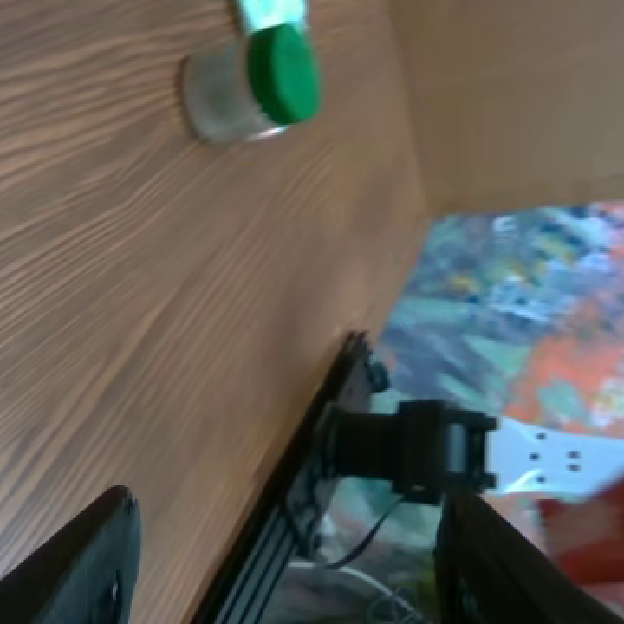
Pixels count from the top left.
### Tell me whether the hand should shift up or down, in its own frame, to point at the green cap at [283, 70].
up

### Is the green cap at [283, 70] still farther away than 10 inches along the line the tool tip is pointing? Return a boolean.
true

